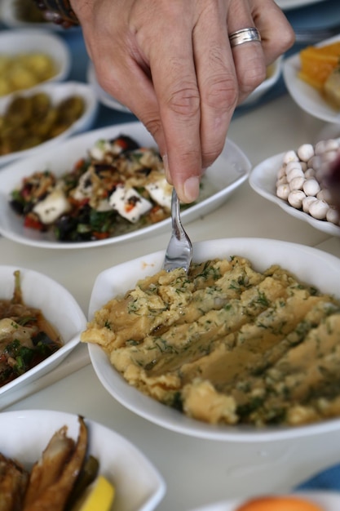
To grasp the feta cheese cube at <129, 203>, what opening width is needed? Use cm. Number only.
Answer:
2.6
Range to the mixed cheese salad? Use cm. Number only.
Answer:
65.9
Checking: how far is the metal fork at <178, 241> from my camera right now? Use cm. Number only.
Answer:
56.6
